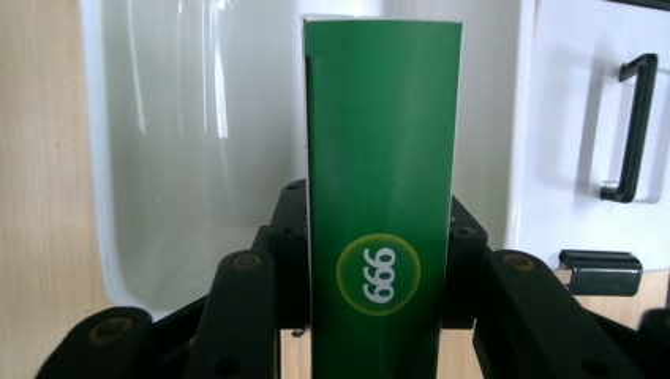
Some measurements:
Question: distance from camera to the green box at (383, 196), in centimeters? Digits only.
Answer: 6.8

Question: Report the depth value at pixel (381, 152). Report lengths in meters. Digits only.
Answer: 0.066

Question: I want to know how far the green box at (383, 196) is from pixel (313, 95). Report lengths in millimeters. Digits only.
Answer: 24

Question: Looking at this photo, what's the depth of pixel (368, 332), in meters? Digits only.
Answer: 0.074

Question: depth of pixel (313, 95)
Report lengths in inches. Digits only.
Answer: 2.5

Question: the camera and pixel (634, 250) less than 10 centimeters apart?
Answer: No.

